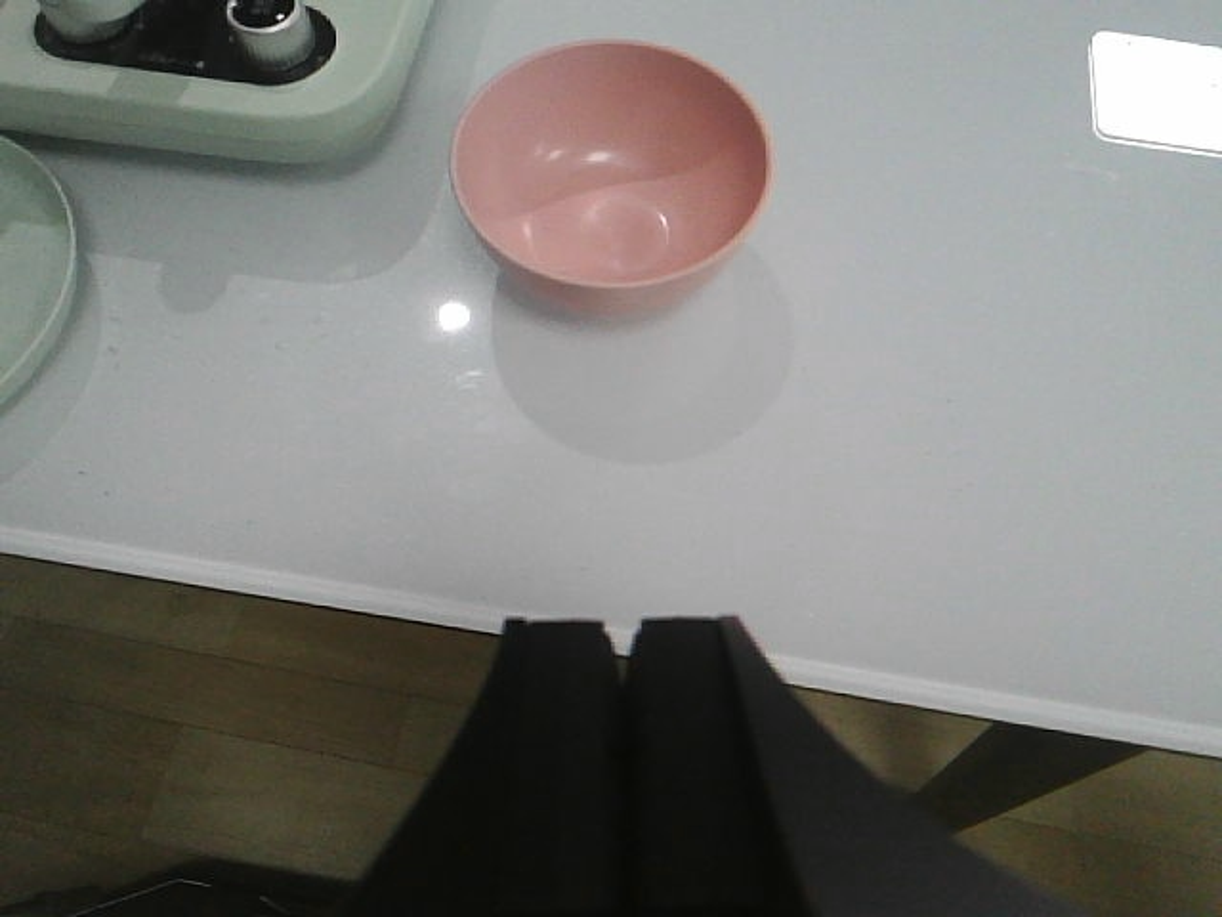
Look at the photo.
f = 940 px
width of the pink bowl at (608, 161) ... 133 millimeters.
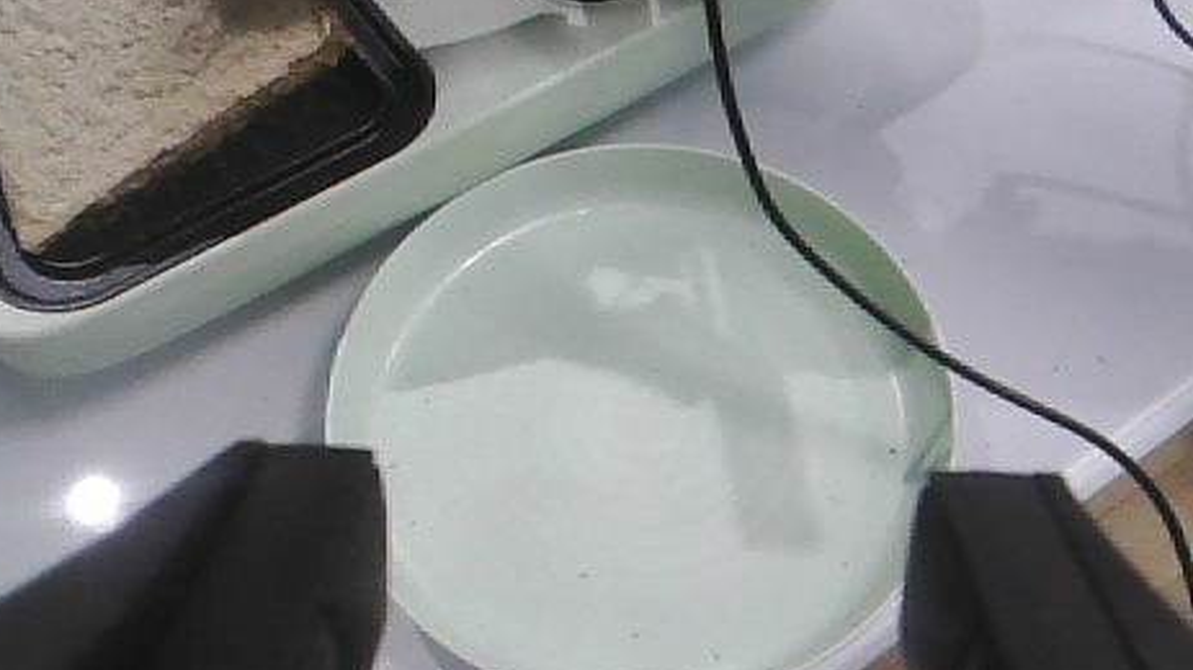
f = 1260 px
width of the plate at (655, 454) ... 178 millimeters.
